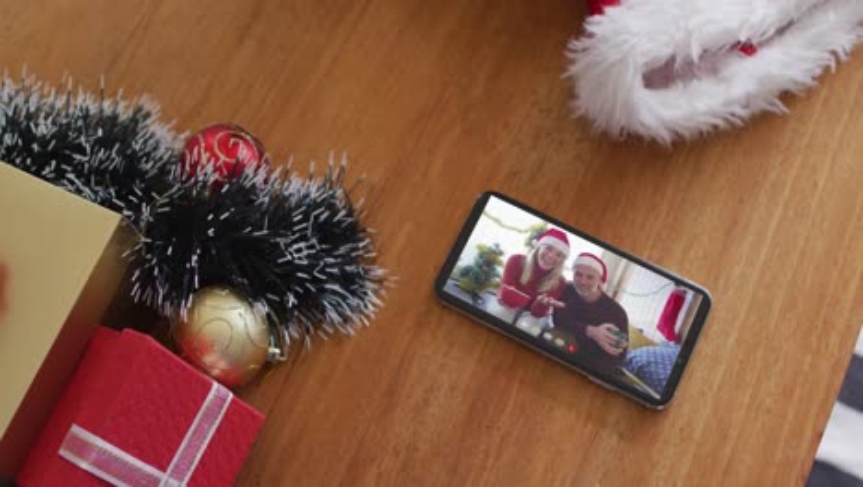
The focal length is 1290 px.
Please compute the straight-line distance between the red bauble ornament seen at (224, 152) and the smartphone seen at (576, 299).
They're about 23.5 centimetres apart.
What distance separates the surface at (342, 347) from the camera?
Looks like 79.6 centimetres.
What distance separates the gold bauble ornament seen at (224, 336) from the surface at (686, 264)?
29.4 centimetres or so.
